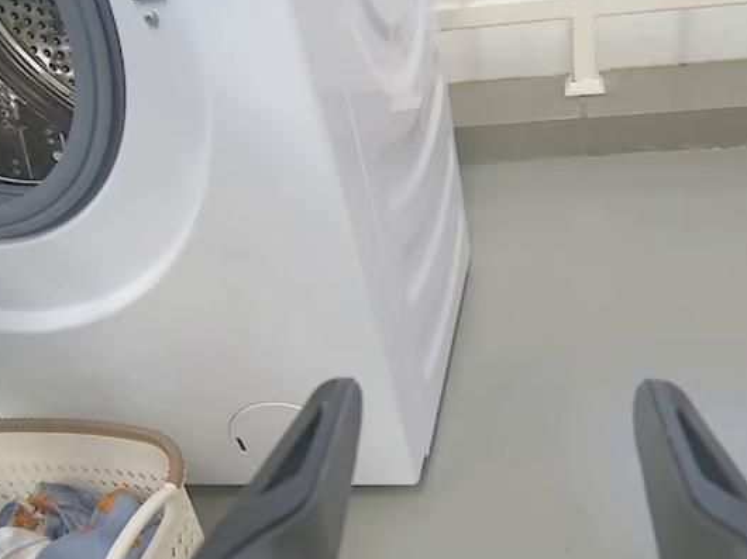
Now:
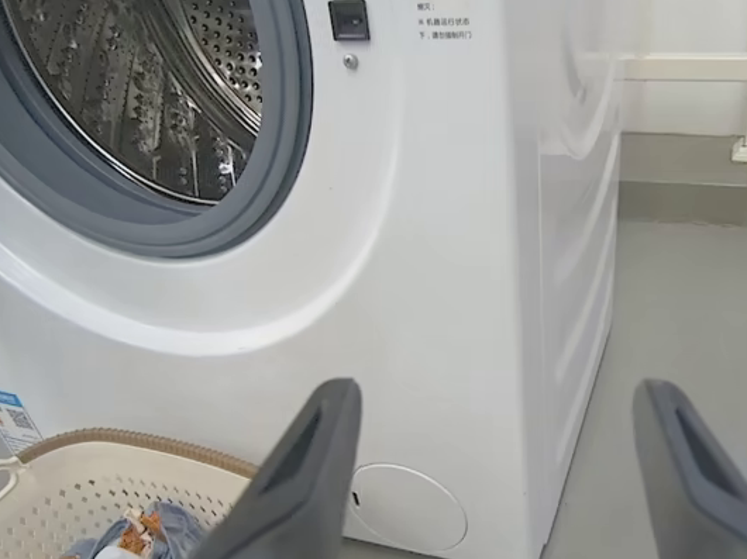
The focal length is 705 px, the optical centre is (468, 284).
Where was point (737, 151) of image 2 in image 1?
[568, 86]
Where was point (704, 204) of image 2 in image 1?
[547, 139]
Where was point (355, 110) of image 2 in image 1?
[164, 66]
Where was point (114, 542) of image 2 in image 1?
[6, 524]
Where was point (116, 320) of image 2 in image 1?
out of view
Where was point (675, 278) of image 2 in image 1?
[527, 209]
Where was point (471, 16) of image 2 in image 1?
out of view
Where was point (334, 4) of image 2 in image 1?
out of view
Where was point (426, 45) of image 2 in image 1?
out of view
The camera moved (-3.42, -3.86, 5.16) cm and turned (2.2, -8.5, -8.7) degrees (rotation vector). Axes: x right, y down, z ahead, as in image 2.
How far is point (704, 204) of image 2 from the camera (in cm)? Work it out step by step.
Match in image 1: (547, 139)
Lens distortion: small
Without the rotation = (547, 139) rotated by (-2.2, 8.5, 8.7) degrees = (674, 185)
Parallax in x = 674 - 704 = -30 px
Pixels from centre = 674 - 468 = 206 px
Depth = (focal length * move right - pixels from centre * move ahead) / parallax = (705 * (-3.42) - 206 * 5.16) / (-30) = (-2411.1 - 1062.96) / (-30) = -3474.06 / (-30) = 115.8 cm
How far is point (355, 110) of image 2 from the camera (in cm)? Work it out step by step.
Match in image 1: (164, 66)
Lens distortion: small
Without the rotation = (164, 66) rotated by (-2.2, 8.5, 8.7) degrees = (315, 72)
Parallax in x = 315 - 355 = -40 px
Pixels from centre = 315 - 468 = -153 px
Depth = (focal length * move right - pixels from centre * move ahead) / parallax = (705 * (-3.42) - (-153) * 5.16) / (-40) = (-2411.1 - (-789.48)) / (-40) = -1621.62 / (-40) = 40.5 cm
